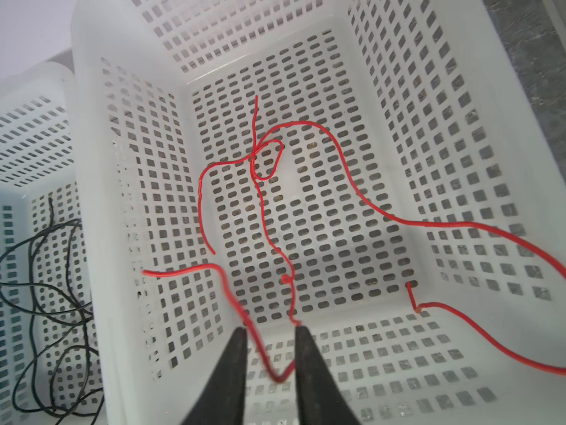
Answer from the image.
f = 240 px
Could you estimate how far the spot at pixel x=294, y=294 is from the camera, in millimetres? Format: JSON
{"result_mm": 233}
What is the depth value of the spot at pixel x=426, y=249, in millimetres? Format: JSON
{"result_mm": 207}
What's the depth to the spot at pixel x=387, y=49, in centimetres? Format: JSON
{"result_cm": 19.0}
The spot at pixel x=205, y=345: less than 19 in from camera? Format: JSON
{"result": true}
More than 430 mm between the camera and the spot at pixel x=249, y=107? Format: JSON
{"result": false}
